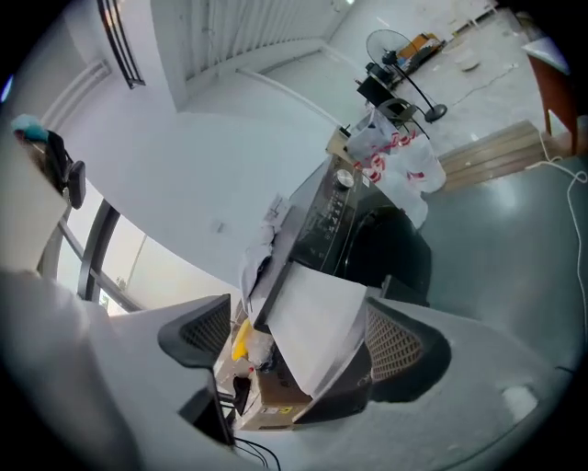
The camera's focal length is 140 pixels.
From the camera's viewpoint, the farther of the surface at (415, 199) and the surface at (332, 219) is the surface at (415, 199).
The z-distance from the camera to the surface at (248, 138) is 119.8 centimeters.
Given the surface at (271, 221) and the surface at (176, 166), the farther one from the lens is the surface at (176, 166).
